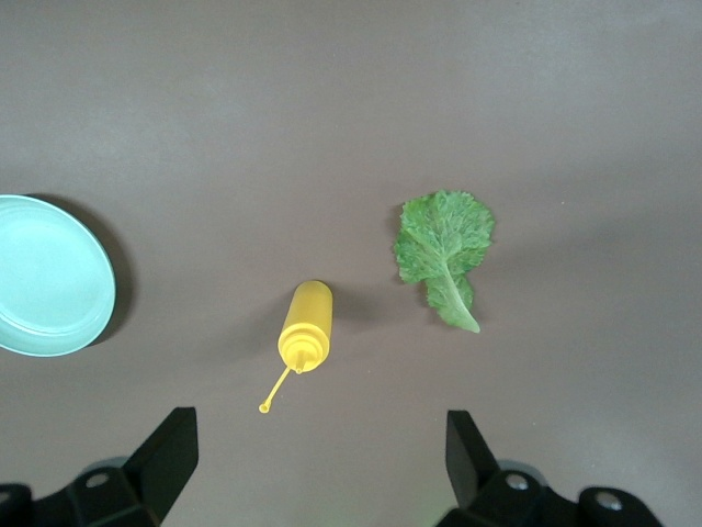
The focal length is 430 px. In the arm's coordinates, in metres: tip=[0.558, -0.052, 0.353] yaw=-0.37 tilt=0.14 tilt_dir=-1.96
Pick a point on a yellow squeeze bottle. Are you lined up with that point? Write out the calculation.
Yellow squeeze bottle: at (303, 343)
Spot straight below the gripper: (342, 241)
Offset right in the picture ≈ -0.033 m
Offset up in the picture ≈ -0.064 m
Picture right, in the arm's axes = (cos(yaw), sin(yaw)) = (cos(-0.37), sin(-0.37)) = (0.932, -0.362)
Picture up, in the arm's axes = (-sin(yaw), cos(yaw)) = (0.362, 0.932)
Move = offset right × picture right + offset up × picture up = -0.033 × (0.932, -0.362) + (-0.064) × (0.362, 0.932) = (-0.054, -0.048) m
Target = tip + move = (0.558, -0.052) + (-0.054, -0.048) = (0.504, -0.100) m
Length of the move = √((-0.054)² + (-0.048)²) = 0.072 m
Lined up (within 0.02 m)? 0.072 ≥ 0.02, so no
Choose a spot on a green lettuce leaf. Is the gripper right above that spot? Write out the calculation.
Green lettuce leaf: at (442, 242)
Spot straight below the gripper: (342, 241)
Offset right in the picture ≈ 0.115 m
Offset up in the picture ≈ 0.003 m
Picture right, in the arm's axes = (cos(yaw), sin(yaw)) = (cos(-0.37), sin(-0.37)) = (0.932, -0.362)
Picture up, in the arm's axes = (-sin(yaw), cos(yaw)) = (0.362, 0.932)
Move = offset right × picture right + offset up × picture up = 0.115 × (0.932, -0.362) + 0.003 × (0.362, 0.932) = (0.108, -0.039) m
Target = tip + move = (0.558, -0.052) + (0.108, -0.039) = (0.666, -0.091) m
Length of the move = √(0.108² + (-0.039)²) = 0.115 m
Lined up (within 0.02 m)? 0.115 ≥ 0.02, so no
